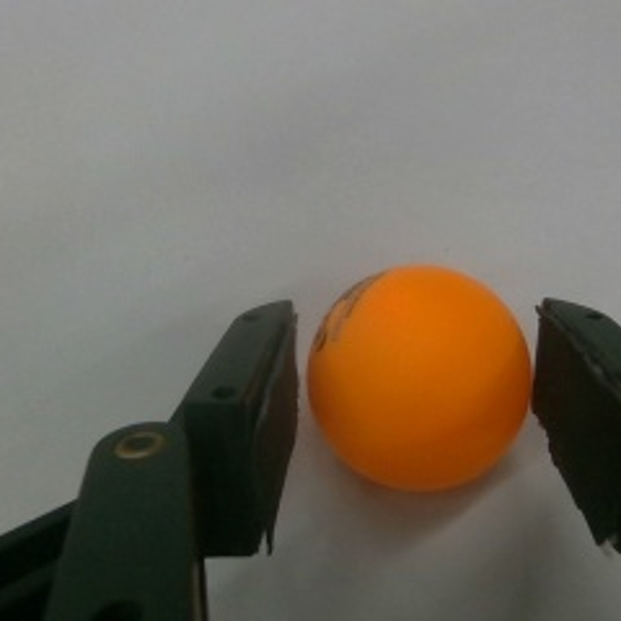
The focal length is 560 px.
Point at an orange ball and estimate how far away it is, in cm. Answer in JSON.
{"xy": [423, 376], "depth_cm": 7.6}
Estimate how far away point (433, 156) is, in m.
0.15
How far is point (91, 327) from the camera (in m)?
0.12
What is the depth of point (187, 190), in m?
0.14
